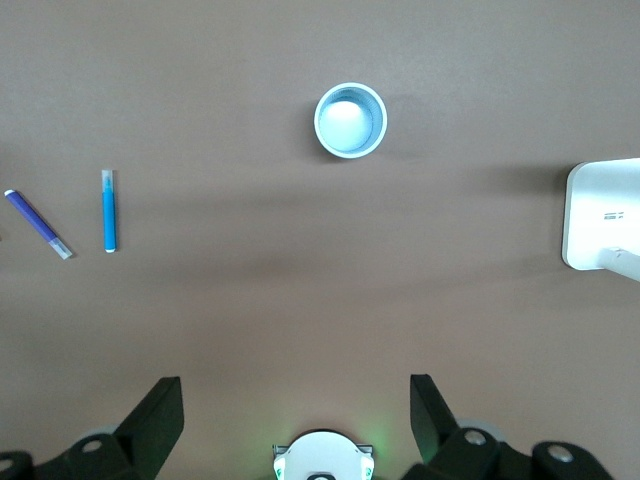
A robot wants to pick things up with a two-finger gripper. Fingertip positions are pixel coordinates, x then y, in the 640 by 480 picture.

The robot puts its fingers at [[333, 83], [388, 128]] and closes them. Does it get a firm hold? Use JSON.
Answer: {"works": true}

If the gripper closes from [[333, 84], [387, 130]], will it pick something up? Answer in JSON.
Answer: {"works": true}

